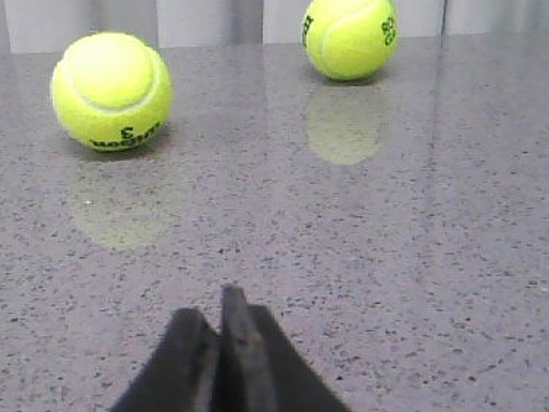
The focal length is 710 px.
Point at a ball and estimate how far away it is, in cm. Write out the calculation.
Position in the image: (110, 81)
Edges: (97, 33), (125, 148)
Size in the image = √((125 − 97)² + (148 − 33)²) = 118 px
Actual size ≈ 6.9 cm
Distance = focal length × actual size / size in the image = 710 × 6.9 / 118 = 41.5 cm
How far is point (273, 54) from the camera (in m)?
0.630
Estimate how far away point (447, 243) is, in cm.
31.0
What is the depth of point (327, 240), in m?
0.321
